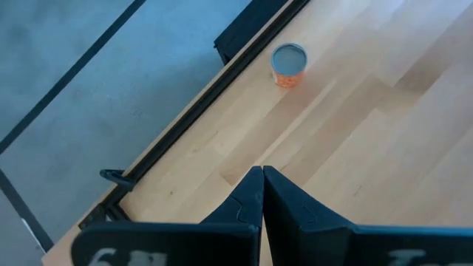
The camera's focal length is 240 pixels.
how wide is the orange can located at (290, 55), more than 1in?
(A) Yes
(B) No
A
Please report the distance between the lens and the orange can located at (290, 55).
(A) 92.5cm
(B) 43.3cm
B
